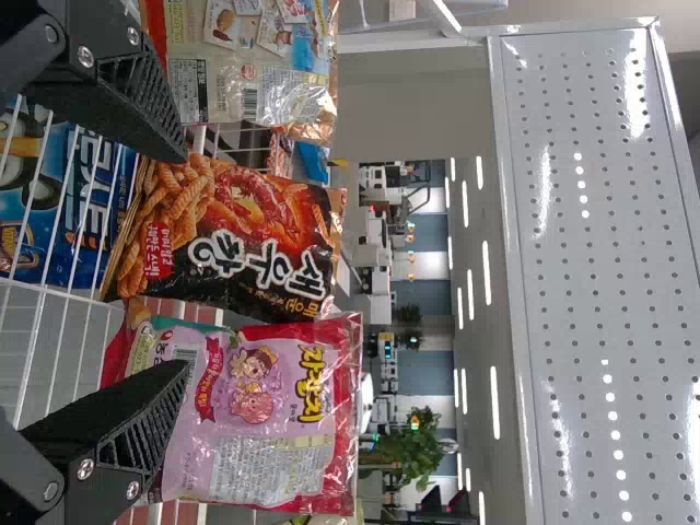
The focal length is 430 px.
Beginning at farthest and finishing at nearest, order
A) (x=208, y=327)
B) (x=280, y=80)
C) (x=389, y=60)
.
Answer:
(x=389, y=60) > (x=280, y=80) > (x=208, y=327)

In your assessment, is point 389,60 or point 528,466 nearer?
point 528,466

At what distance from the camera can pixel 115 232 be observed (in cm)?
41.8

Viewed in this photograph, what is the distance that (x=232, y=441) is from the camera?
32.9cm

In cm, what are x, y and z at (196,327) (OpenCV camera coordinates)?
(-12.7, 5.4, 34.5)

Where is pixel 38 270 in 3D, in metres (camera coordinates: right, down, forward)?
(-0.283, 0.010, 0.383)

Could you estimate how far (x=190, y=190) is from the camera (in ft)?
1.209

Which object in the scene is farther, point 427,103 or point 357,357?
point 427,103

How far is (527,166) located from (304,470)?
36.3 cm

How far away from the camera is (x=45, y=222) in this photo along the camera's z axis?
385 millimetres

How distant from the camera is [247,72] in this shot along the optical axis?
0.417 meters

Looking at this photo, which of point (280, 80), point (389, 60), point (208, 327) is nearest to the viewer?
point (208, 327)

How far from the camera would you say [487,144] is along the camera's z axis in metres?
2.290

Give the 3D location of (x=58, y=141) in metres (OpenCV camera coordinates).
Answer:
(-0.275, -0.110, 0.396)

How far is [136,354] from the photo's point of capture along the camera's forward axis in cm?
32.4

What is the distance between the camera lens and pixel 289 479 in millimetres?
345

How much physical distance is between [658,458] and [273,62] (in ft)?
1.646

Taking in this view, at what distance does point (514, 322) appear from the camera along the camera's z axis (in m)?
0.409

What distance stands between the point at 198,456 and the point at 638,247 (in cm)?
42.9

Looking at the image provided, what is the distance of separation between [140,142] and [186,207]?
0.232 metres

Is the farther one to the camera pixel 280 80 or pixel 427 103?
pixel 427 103

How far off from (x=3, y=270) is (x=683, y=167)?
640 mm

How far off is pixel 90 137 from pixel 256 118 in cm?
15.6
